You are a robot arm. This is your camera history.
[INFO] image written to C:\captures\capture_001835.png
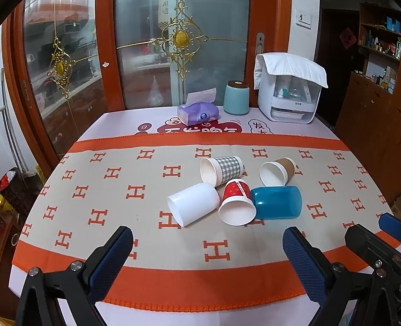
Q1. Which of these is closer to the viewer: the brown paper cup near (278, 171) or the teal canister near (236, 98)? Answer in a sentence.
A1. Out of the brown paper cup near (278, 171) and the teal canister near (236, 98), closest to the camera is the brown paper cup.

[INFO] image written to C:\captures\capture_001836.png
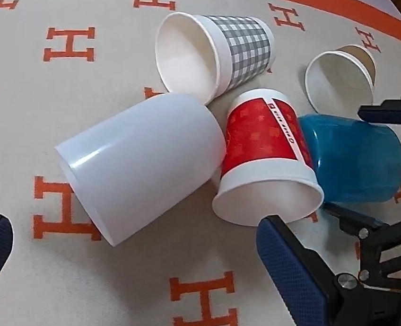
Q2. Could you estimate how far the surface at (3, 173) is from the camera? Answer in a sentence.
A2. From where the picture was taken, the surface at (3, 173) is about 0.168 m away.

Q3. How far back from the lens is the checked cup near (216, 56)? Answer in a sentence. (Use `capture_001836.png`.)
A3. The checked cup near (216, 56) sits 0.178 m from the camera.

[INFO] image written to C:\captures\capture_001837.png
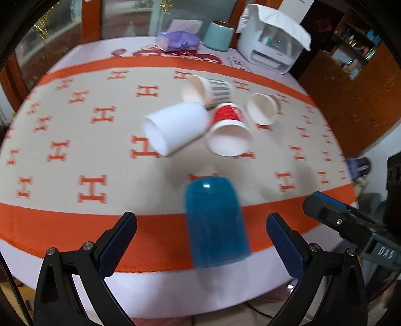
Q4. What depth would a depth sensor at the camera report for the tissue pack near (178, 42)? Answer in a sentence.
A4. The depth of the tissue pack near (178, 42) is 0.378 m.

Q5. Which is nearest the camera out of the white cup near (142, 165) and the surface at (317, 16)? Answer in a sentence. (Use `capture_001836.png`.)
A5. From the camera's viewpoint, the closer of the white cup near (142, 165) and the surface at (317, 16) is the white cup near (142, 165).

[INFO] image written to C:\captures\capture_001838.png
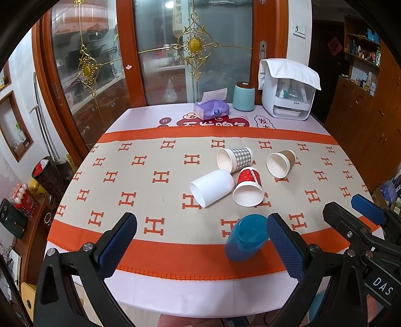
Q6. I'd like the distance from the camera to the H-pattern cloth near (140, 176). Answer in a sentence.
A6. In camera coordinates, the H-pattern cloth near (140, 176) has a depth of 0.424 m.

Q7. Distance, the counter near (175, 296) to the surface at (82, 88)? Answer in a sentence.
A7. The counter near (175, 296) and the surface at (82, 88) sit about 1.293 m from each other.

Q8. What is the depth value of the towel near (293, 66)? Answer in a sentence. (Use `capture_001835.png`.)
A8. The camera sees the towel near (293, 66) at a depth of 0.541 m.

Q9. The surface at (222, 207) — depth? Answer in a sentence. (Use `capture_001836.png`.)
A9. The depth of the surface at (222, 207) is 0.188 m.

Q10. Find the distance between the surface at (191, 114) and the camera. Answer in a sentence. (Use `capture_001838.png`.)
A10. The distance from the camera to the surface at (191, 114) is 0.685 m.

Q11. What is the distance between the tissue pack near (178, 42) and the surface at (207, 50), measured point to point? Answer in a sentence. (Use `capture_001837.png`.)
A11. The surface at (207, 50) lies at a distance from the tissue pack near (178, 42) of about 0.146 m.

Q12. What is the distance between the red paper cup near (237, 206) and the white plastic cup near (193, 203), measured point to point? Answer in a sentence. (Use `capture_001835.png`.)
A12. The segment joining the red paper cup near (237, 206) and the white plastic cup near (193, 203) has a length of 0.082 m.

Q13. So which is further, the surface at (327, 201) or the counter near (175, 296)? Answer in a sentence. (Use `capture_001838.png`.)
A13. Of the surface at (327, 201) and the counter near (175, 296), the more remote from the camera is the surface at (327, 201).

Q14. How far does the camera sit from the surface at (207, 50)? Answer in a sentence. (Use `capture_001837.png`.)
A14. Along the camera's viewing axis, the surface at (207, 50) is 0.474 m out.

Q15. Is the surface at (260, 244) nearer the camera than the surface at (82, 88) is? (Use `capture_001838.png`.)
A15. Yes

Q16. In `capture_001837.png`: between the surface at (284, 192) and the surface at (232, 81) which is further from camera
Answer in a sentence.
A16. Between the surface at (284, 192) and the surface at (232, 81), the more distant from the lens is the surface at (232, 81).

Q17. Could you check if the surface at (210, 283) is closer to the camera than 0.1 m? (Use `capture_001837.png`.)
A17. No

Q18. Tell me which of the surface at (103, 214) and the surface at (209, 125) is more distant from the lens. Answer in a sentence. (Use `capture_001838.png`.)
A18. Depth comparison of the surface at (103, 214) and the surface at (209, 125): the farther is the surface at (209, 125).

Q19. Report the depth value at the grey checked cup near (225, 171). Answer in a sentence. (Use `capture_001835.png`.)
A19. The depth at the grey checked cup near (225, 171) is 0.385 m.

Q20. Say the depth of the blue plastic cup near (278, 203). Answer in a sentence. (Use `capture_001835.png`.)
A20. The estimated depth of the blue plastic cup near (278, 203) from the camera is 0.322 m.

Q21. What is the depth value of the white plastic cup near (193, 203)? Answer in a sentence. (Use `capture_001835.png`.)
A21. The white plastic cup near (193, 203) appears at a camera distance of 0.323 m.

